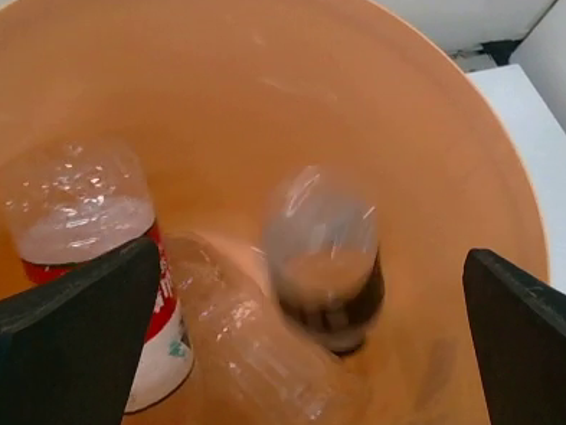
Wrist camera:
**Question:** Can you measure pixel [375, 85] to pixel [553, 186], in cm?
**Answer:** 36.5

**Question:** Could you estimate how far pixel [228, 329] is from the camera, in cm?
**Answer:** 36.2

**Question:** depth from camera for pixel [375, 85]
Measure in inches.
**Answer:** 11.3

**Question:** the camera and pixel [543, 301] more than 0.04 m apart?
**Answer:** Yes

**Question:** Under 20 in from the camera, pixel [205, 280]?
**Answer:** Yes

